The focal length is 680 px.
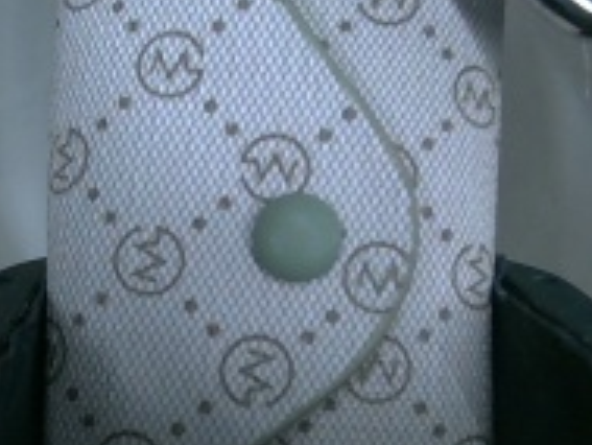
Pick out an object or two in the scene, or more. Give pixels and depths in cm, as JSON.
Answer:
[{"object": "grey pouch", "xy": [267, 198], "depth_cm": 8.1}]

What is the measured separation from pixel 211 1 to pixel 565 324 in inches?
2.19

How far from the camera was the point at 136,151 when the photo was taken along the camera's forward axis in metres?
0.081

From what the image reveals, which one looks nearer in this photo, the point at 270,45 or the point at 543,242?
the point at 270,45

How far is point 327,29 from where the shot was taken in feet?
0.277

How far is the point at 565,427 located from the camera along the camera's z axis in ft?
0.252

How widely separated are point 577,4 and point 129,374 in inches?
2.70

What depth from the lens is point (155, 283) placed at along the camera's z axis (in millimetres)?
80

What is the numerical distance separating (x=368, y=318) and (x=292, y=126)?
0.080 feet

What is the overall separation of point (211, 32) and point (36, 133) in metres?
0.067

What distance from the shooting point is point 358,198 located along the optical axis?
0.082 meters

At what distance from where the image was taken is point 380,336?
0.082 meters

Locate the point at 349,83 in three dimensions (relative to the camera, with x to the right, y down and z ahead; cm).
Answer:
(0.6, -1.7, 8.4)

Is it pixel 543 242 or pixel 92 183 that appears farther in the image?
pixel 543 242

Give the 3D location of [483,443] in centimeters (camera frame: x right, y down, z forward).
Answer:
(2.3, 2.7, 8.5)

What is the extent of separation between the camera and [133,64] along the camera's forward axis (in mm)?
82

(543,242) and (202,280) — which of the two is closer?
(202,280)

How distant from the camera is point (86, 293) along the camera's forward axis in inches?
3.15
